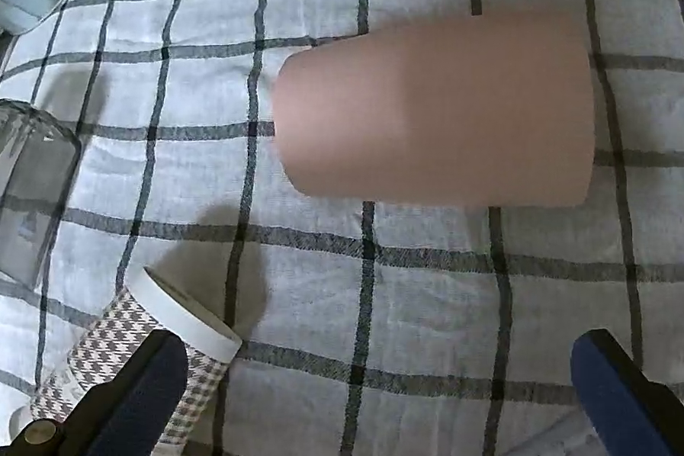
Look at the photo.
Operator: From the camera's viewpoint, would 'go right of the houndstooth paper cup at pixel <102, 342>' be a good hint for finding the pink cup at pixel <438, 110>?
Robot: Yes.
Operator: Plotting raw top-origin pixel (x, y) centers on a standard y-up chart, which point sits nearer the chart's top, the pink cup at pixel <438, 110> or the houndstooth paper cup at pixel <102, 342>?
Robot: The houndstooth paper cup.
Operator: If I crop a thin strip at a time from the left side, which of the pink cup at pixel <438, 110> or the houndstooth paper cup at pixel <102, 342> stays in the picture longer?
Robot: The pink cup.
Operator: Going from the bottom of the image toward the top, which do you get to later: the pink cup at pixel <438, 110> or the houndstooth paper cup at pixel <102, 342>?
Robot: The pink cup.
